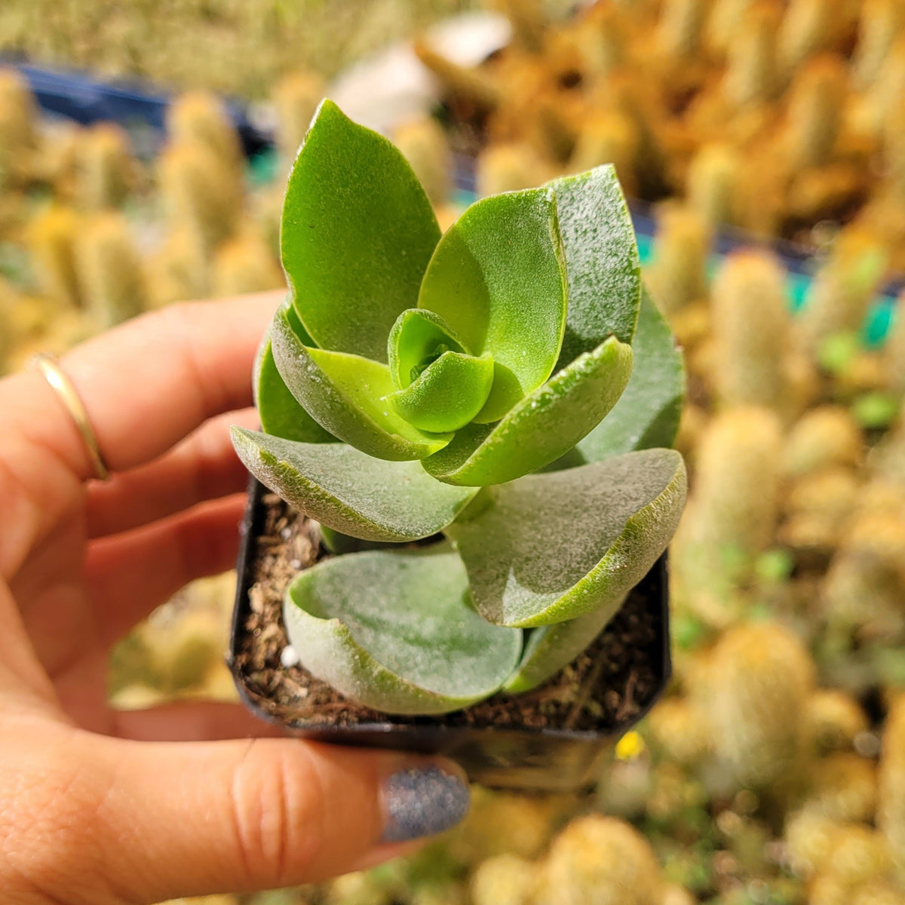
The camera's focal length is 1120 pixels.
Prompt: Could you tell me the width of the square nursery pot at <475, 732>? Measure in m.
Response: 0.056 m

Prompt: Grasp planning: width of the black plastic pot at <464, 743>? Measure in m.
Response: 0.054 m

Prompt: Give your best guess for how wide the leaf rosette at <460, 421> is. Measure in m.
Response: 0.067 m

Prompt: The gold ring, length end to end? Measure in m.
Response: 0.022 m

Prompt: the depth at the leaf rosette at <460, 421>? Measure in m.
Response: 0.132 m

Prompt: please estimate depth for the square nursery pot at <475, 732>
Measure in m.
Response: 0.144 m

